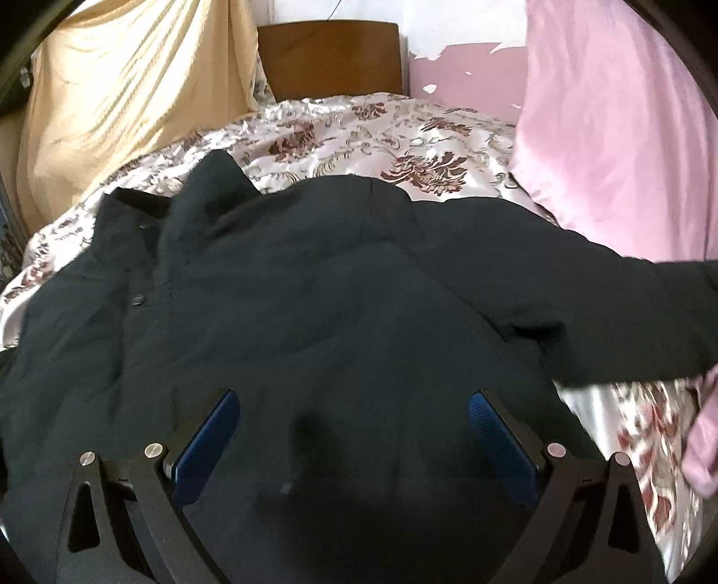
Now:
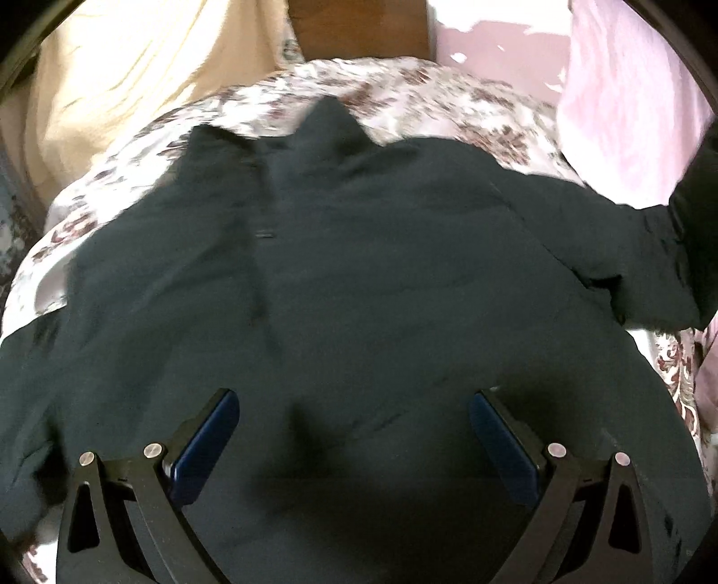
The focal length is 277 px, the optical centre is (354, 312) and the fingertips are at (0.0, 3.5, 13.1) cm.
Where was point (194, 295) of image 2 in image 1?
[81, 353]
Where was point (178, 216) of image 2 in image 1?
[87, 280]
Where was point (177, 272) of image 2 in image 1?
[73, 333]
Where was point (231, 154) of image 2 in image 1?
[133, 220]
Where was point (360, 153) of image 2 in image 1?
[233, 209]
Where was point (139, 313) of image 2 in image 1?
[50, 361]
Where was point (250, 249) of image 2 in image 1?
[125, 314]
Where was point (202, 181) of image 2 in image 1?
[107, 247]
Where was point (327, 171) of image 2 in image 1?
[195, 233]
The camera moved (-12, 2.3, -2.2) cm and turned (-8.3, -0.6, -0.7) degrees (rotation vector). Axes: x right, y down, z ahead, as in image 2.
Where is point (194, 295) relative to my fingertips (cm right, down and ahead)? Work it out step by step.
In image 1: (81, 353)
Lens distortion: too large to triangulate
Depth by eye ≈ 17.3 cm
Right of the camera ≈ -11.4 cm
Down from the camera ≈ -1.2 cm
From the fingertips = (right, down, depth) - fingertips = (-11.4, -1.2, 17.3) - (0.0, 3.5, 13.1) = (-11.4, -4.7, 4.2) cm
Between the fingers? no
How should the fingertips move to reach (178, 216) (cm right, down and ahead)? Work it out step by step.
In image 1: (87, 280)
Lens distortion: too large to triangulate
Depth by eye ≈ 20.7 cm
Right of the camera ≈ -16.3 cm
Down from the camera ≈ -8.9 cm
From the fingertips = (right, down, depth) - fingertips = (-16.3, -8.9, 20.7) - (0.0, 3.5, 13.1) = (-16.3, -12.4, 7.6) cm
Between the fingers? no
